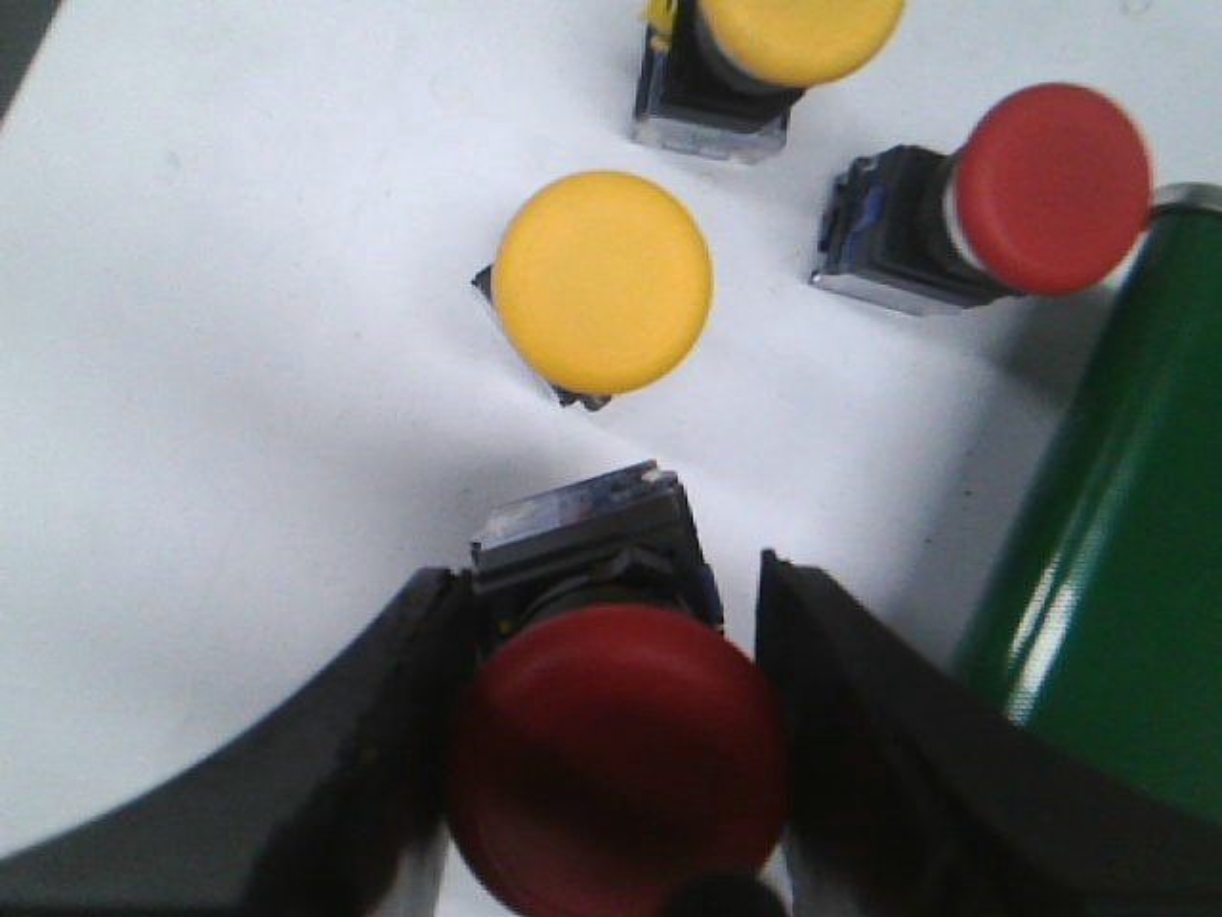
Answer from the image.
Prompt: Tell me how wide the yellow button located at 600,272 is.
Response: 3.8 cm

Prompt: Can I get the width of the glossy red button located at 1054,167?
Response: 3.8 cm

